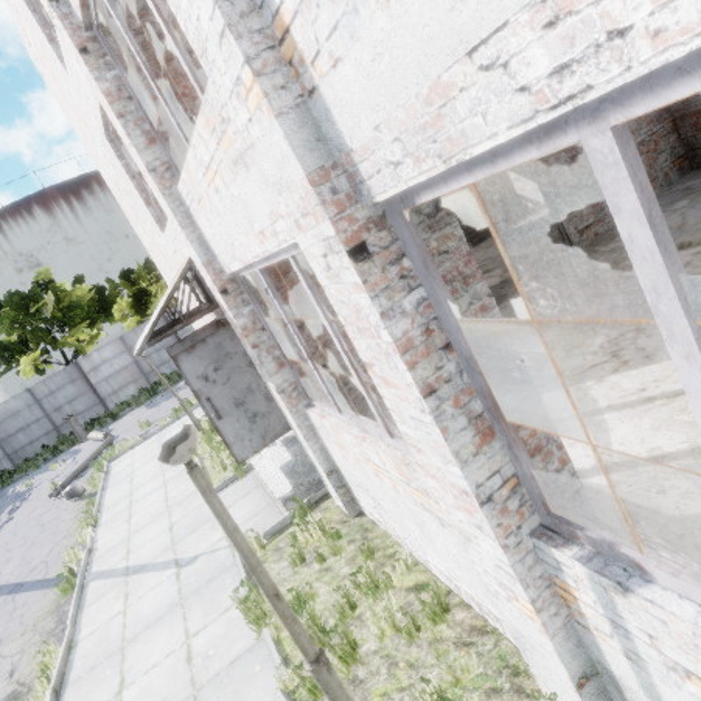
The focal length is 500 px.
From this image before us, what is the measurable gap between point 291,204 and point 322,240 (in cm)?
31

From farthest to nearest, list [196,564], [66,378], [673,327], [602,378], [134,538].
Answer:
1. [66,378]
2. [134,538]
3. [196,564]
4. [602,378]
5. [673,327]

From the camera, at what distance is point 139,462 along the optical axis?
16.4m

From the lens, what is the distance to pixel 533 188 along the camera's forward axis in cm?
1514

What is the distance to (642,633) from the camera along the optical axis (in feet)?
8.97

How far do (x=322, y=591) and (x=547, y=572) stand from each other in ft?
13.3

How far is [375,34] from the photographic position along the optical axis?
1819mm

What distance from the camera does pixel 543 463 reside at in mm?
3225

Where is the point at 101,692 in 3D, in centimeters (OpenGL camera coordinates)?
(-343, -467, -684)

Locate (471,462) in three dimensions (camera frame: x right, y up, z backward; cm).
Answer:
(69, -64, -301)

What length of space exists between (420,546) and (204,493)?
3.21 m

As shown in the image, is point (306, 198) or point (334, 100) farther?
point (306, 198)

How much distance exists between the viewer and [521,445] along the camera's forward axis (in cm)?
302

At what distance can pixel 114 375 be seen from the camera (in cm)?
2957

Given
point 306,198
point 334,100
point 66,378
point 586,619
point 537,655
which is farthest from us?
point 66,378

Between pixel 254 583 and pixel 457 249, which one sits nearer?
pixel 457 249

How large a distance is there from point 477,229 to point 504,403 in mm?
13492

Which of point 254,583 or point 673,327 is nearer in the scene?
point 673,327

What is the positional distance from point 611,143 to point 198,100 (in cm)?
699

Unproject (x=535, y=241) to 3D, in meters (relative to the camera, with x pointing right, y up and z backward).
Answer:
(4.38, 2.64, -12.19)

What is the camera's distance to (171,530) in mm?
10382

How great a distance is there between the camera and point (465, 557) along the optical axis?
15.0 ft

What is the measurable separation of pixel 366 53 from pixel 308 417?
584cm
